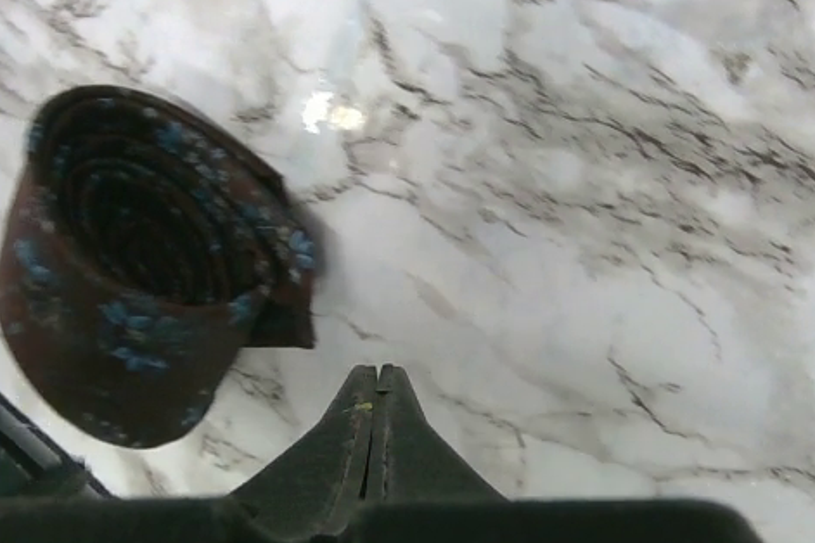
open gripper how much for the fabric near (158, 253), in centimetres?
Roughly 8.9 cm.

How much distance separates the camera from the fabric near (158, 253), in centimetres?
Around 21.7 cm.

